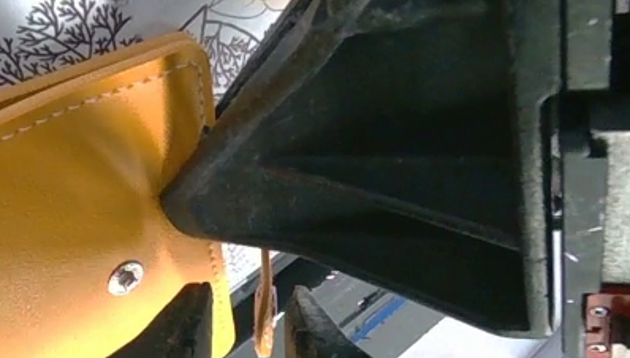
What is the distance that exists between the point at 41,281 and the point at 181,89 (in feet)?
0.15

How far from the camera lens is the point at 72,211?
0.406 ft

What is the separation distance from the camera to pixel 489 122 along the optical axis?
0.329 feet

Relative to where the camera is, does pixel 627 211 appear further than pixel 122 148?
No

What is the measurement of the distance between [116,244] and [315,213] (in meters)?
0.04

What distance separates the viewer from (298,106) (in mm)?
107

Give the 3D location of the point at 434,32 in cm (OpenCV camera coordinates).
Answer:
(1.5, -1.9, 9.0)

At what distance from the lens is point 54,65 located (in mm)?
123

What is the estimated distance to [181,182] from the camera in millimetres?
134

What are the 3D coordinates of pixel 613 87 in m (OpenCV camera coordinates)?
(0.031, -0.009, 0.075)

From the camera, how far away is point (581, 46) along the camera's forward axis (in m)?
0.07

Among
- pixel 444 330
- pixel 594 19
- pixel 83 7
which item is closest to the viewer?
pixel 594 19

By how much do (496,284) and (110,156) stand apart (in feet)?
0.24

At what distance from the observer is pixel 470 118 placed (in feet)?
0.33

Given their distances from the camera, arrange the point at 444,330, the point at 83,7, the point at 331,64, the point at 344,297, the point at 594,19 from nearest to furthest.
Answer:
1. the point at 594,19
2. the point at 331,64
3. the point at 83,7
4. the point at 344,297
5. the point at 444,330

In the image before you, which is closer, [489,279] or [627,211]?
[627,211]

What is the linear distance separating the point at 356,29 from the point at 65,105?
0.180 ft

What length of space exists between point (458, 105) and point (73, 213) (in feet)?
0.24

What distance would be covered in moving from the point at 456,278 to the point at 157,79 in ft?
0.21

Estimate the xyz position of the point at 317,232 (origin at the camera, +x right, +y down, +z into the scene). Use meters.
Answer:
(0.000, 0.010, 0.133)

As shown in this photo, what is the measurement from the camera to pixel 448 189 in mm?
108

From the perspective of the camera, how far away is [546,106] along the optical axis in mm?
76
